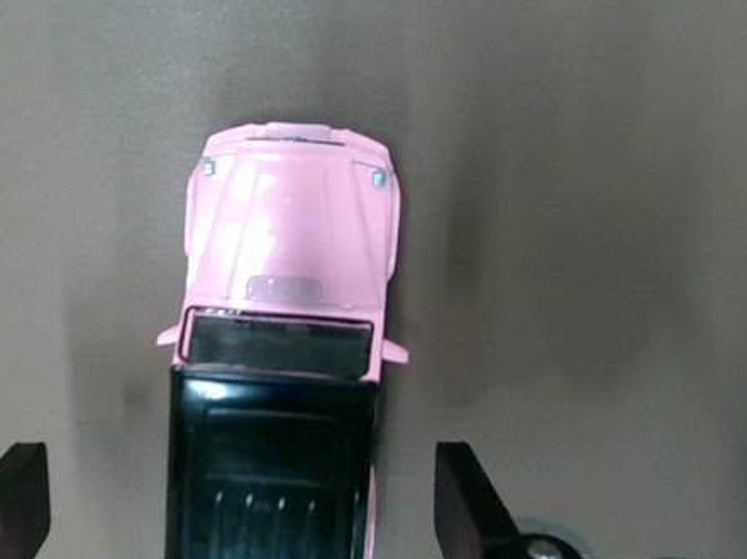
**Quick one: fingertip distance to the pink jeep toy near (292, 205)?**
approximately 3 inches

